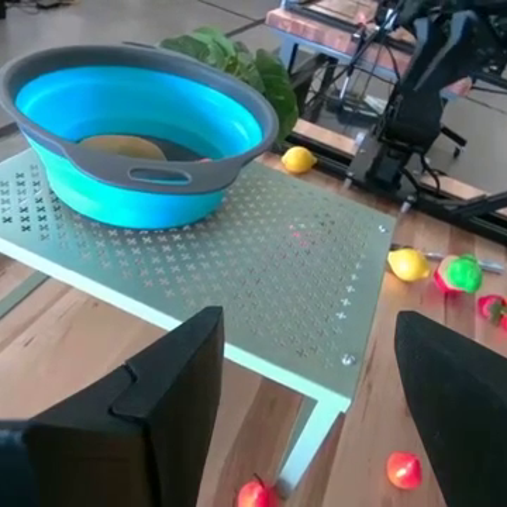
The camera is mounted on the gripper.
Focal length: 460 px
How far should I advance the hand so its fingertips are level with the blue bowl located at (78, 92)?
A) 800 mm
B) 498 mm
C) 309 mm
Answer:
C
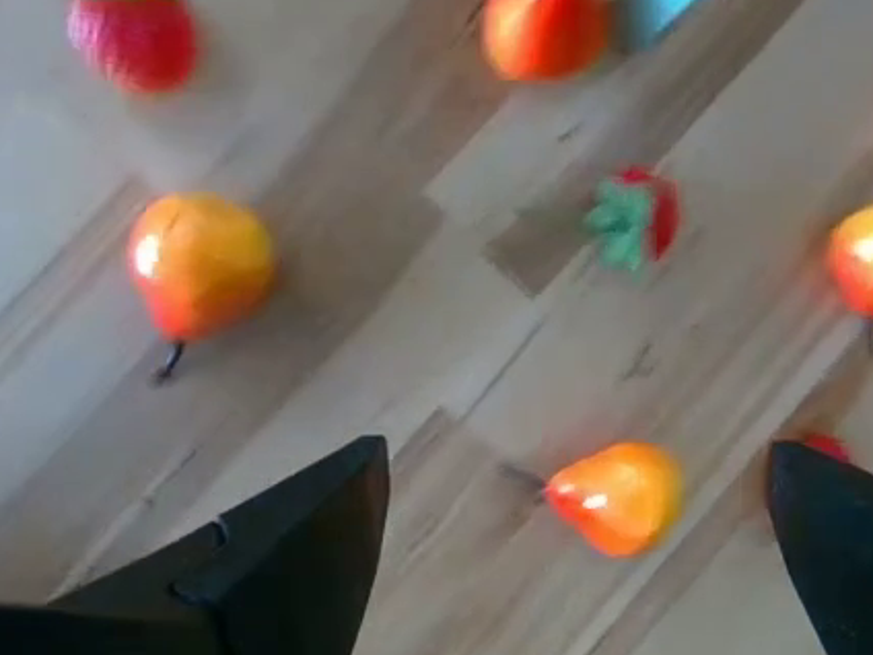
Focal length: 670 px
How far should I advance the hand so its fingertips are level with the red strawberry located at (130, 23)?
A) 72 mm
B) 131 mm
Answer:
A
